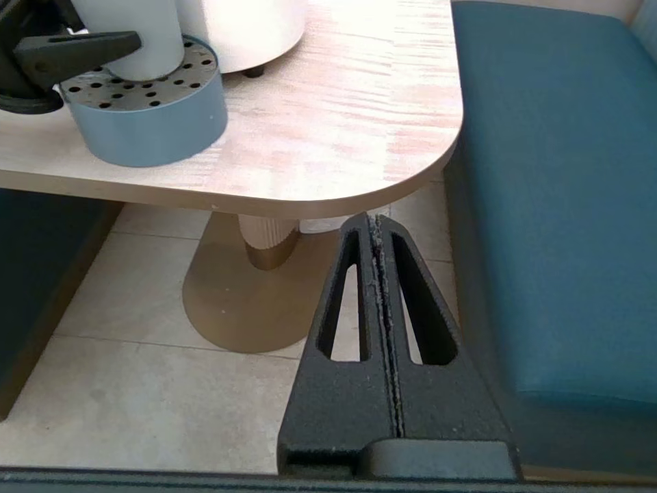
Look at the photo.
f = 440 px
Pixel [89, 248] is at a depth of 1.101 metres.
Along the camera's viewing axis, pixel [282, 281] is 1.124 metres out.
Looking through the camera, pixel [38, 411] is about 0.916 metres away.
